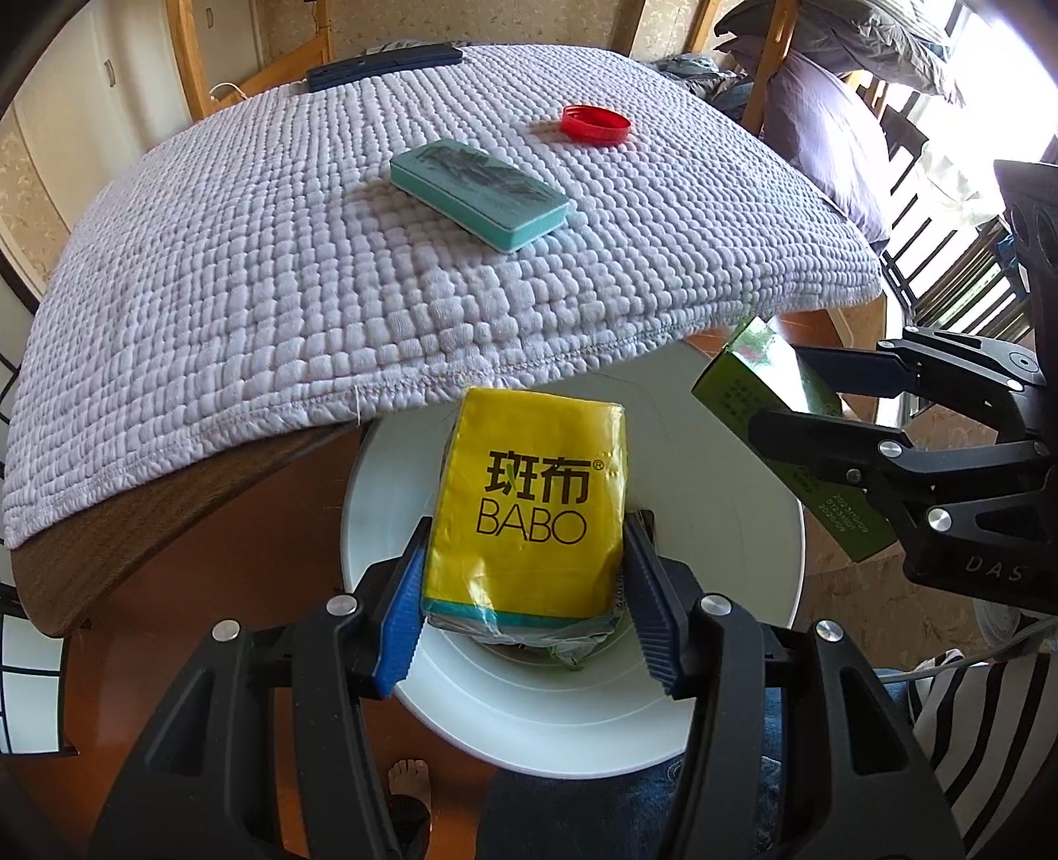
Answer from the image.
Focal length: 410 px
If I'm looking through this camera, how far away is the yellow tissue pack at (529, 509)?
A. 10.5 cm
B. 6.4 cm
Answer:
A. 10.5 cm
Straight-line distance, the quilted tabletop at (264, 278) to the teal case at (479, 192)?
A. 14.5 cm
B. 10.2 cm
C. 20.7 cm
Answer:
B. 10.2 cm
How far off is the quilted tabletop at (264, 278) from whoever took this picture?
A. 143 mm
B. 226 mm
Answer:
A. 143 mm
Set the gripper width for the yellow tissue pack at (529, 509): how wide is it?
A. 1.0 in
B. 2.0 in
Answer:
B. 2.0 in
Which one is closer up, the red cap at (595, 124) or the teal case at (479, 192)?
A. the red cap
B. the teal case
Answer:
B. the teal case
